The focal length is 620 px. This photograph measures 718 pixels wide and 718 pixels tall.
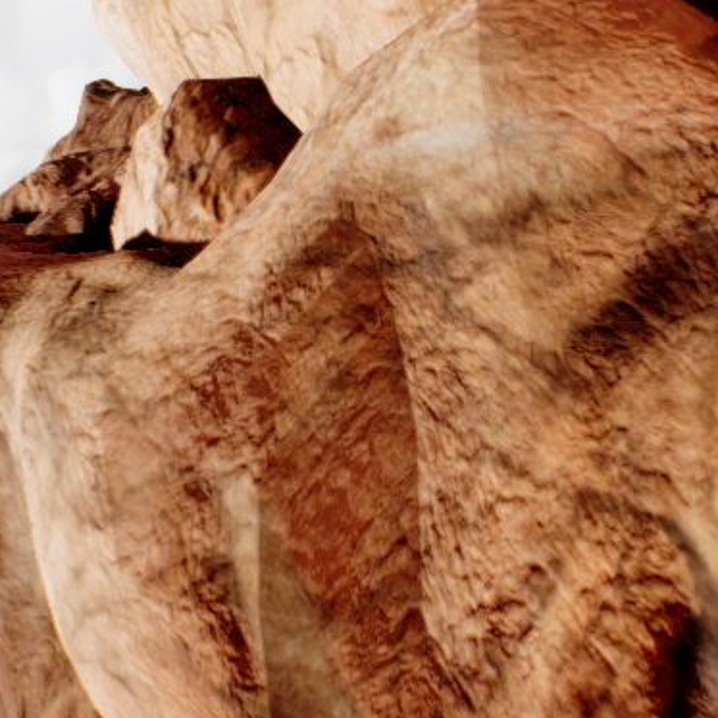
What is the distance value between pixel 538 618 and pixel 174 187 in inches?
280

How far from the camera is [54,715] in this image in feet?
24.1

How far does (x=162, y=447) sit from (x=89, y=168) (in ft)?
100

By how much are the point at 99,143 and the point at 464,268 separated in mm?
36882

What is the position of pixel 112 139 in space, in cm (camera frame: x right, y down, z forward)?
(-1399, -1269, 3475)

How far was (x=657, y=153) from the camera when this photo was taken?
3447 millimetres

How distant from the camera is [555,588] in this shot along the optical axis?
3.80 metres

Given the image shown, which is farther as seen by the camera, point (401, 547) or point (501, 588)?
point (401, 547)

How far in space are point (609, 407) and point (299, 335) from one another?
2.13m

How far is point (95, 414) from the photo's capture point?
4.75 m

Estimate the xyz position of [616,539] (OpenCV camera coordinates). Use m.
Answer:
(1.51, 1.02, 3.67)

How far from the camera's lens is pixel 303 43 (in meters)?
7.19

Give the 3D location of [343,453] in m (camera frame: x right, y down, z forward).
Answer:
(-0.09, 0.61, 4.41)

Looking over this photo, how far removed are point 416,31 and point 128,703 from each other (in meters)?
5.30

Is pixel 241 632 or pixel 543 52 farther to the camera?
pixel 241 632

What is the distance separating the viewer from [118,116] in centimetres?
3498

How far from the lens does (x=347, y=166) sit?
4111 millimetres

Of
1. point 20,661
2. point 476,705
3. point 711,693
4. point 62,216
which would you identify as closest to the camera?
point 711,693

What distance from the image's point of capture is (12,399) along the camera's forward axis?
6386 mm

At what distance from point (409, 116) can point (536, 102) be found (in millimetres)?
829

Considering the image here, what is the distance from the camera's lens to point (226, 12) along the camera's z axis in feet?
31.7

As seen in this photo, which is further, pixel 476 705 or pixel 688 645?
pixel 476 705

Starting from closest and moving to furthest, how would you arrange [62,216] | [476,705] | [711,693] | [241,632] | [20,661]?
1. [711,693]
2. [476,705]
3. [241,632]
4. [20,661]
5. [62,216]
